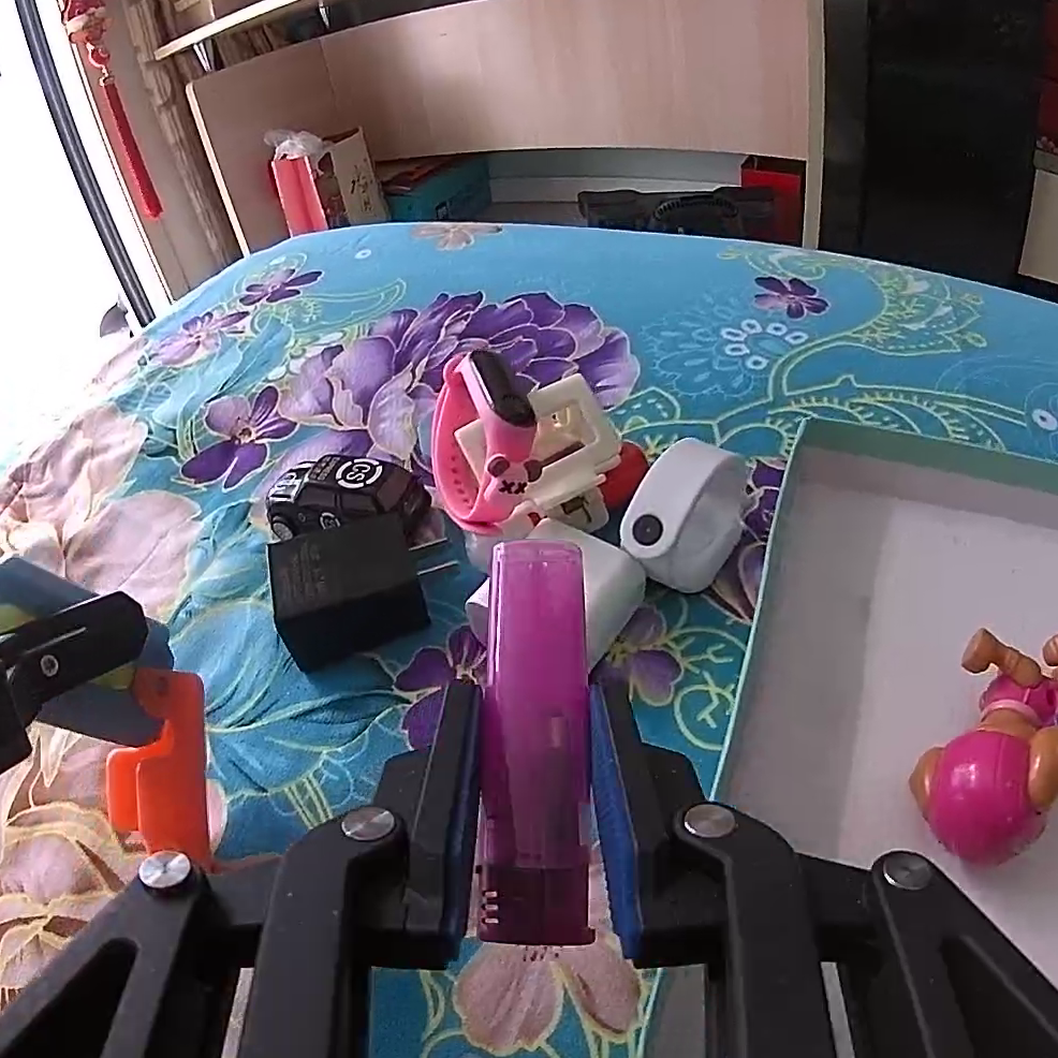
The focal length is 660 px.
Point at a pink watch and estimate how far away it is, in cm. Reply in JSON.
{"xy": [479, 390], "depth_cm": 21.6}
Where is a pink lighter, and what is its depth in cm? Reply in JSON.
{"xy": [539, 690], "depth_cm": 12.1}
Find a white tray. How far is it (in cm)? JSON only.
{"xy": [866, 656], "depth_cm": 19.2}
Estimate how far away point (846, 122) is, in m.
1.110
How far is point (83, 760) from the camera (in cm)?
20.2
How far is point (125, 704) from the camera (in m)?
0.150
